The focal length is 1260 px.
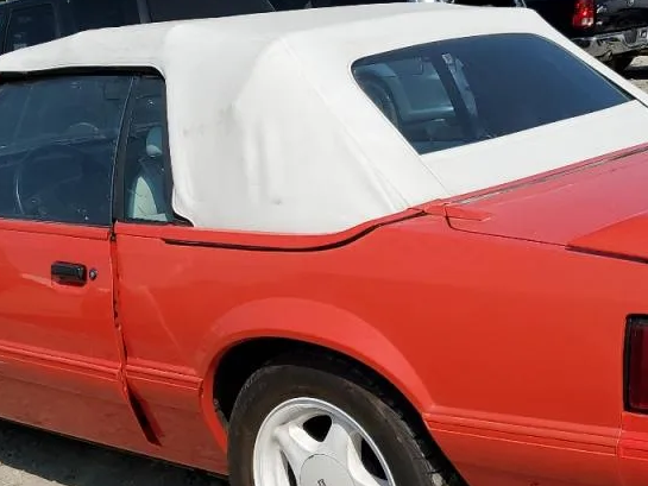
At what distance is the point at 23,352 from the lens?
3985 millimetres

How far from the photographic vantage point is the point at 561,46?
4.24 meters

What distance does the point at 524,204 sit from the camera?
3.01 metres

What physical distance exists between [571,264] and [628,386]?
282mm

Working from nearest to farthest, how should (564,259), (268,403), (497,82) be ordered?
1. (564,259)
2. (268,403)
3. (497,82)

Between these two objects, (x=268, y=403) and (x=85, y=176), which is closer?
(x=268, y=403)

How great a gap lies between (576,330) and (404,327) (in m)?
0.44

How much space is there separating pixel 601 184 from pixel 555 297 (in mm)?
630

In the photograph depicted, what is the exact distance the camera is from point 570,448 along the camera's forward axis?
2.64m

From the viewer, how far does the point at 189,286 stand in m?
3.37

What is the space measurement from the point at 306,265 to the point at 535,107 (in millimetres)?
1059

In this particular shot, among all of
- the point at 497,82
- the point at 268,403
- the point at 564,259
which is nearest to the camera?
the point at 564,259

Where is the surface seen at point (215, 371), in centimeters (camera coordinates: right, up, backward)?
(-29, -35, -339)

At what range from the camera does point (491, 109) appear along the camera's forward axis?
369 centimetres

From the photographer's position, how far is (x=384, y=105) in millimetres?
3441

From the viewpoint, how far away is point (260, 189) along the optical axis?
3281 millimetres

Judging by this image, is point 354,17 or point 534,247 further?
point 354,17

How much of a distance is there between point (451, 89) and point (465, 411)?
124cm

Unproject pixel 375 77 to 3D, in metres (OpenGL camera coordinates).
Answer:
(0.14, 0.46, -3.53)

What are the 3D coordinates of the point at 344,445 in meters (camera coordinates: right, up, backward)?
(0.05, -0.51, -3.15)

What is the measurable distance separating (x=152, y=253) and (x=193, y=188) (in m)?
0.22

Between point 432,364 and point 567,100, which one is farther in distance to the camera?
point 567,100

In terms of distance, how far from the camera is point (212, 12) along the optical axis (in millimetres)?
9874
